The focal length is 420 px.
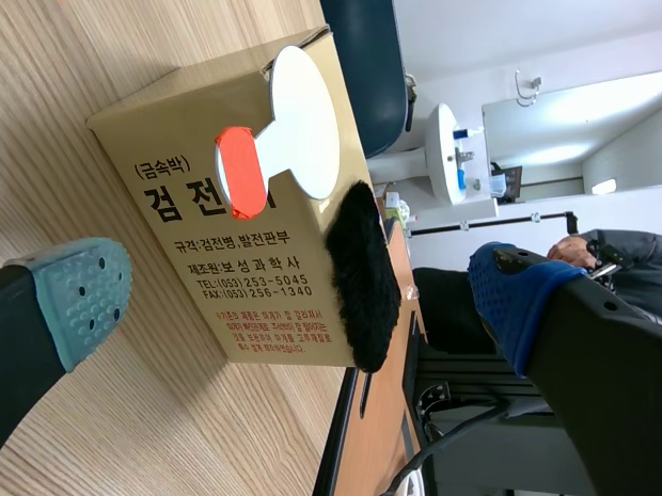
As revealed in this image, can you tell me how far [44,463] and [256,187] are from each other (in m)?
0.146

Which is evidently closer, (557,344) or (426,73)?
(557,344)

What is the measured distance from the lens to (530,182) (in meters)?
2.890

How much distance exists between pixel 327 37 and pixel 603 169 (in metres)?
3.061

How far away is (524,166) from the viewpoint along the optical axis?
9.532ft

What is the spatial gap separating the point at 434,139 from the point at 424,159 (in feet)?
0.522

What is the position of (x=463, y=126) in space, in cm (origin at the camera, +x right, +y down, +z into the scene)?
(80.5, -73.7, 250.7)

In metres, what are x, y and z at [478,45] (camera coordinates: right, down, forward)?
(0.783, -1.075, 2.176)

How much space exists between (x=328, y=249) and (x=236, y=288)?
66mm

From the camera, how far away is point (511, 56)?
2.300m

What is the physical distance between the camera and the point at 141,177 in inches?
8.20

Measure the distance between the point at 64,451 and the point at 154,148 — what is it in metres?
0.139

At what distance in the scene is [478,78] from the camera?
2447 millimetres

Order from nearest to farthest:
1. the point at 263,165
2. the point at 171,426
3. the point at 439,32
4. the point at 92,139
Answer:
the point at 263,165 < the point at 92,139 < the point at 171,426 < the point at 439,32

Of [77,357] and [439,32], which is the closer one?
[77,357]

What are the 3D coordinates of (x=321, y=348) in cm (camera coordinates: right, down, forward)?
(-0.5, 5.9, 24.6)

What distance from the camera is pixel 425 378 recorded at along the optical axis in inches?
32.95

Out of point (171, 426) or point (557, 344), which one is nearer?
point (557, 344)

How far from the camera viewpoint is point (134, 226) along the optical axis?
0.737 feet

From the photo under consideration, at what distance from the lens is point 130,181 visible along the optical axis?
212 millimetres

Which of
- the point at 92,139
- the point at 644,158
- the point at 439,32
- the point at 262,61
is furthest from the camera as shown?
the point at 644,158

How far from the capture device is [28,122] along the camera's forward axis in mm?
178

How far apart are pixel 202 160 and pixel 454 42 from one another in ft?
7.529
